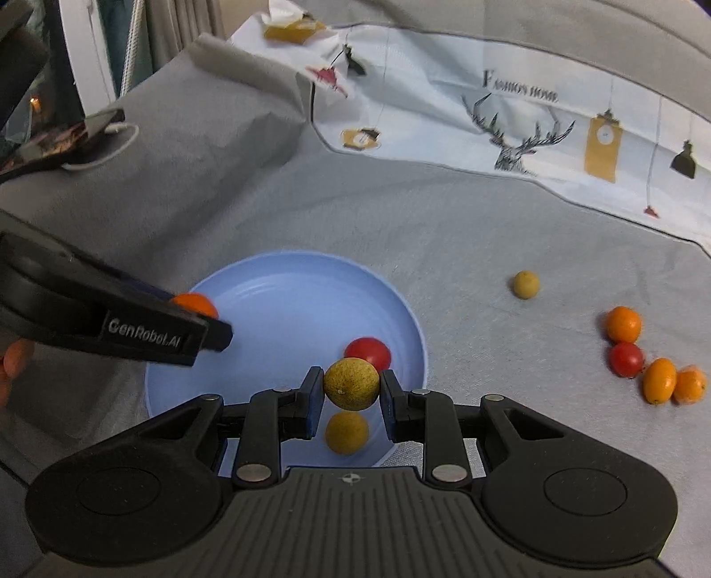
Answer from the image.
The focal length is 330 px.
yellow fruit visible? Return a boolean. True
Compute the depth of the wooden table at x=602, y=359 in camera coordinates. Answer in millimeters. Not in frame
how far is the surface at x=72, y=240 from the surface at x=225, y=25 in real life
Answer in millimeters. 872 millimeters
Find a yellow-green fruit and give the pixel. x=352, y=383
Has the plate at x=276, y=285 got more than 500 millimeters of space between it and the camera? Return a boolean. False
